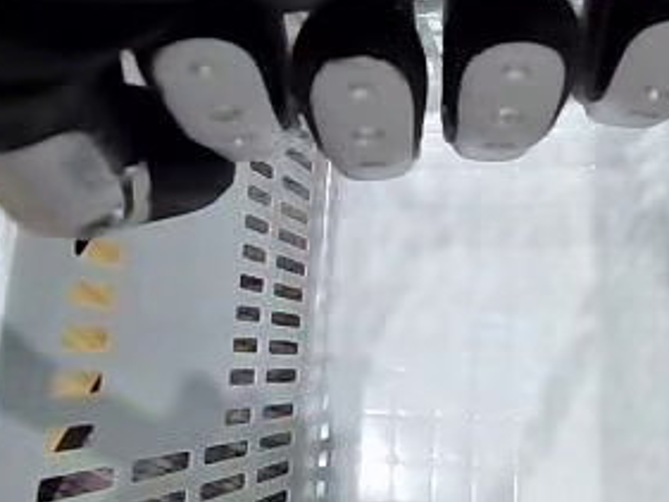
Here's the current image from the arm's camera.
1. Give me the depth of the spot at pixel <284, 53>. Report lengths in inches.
Close to 3.4in.
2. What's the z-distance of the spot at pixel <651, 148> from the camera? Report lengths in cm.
The depth is 33.6cm.
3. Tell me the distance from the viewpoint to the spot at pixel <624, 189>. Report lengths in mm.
338mm or so.
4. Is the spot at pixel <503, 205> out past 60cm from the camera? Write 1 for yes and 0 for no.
0
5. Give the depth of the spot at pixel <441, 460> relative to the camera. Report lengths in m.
Somewhere near 0.346m.
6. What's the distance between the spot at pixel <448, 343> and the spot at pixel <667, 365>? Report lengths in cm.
It comes to 10.0cm.
